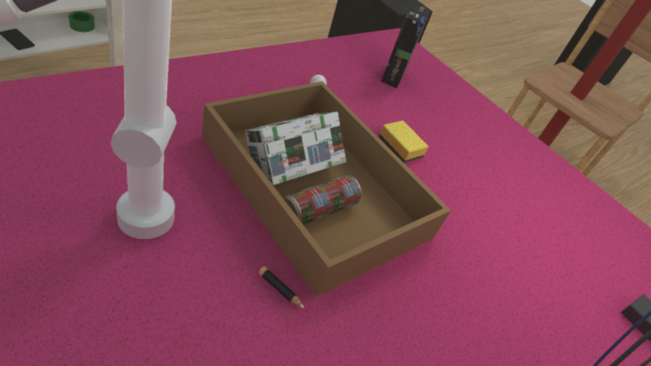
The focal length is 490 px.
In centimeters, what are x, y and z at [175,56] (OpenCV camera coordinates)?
(-74.3, -62.8, 240.4)

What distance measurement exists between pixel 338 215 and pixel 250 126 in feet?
0.847

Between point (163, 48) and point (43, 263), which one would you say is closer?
point (163, 48)

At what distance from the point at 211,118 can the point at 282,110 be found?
0.173 metres

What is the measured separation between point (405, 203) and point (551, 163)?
46.1 centimetres

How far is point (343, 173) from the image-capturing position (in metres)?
0.917

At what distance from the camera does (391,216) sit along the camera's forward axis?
867mm

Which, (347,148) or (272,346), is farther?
(347,148)

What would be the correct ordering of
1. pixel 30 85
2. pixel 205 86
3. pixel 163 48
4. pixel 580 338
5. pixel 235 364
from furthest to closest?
1. pixel 205 86
2. pixel 30 85
3. pixel 580 338
4. pixel 235 364
5. pixel 163 48

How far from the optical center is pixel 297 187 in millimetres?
860

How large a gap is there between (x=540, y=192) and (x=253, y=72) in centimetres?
67.6

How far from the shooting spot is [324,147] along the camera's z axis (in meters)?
0.851

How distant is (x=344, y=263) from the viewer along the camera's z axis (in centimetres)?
68.8

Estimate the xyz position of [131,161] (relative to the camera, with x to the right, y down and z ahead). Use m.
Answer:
(-0.245, -0.027, 0.611)

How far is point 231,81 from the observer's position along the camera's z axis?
3.420 feet

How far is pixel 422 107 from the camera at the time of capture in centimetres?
115.9

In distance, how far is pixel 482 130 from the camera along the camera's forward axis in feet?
3.777
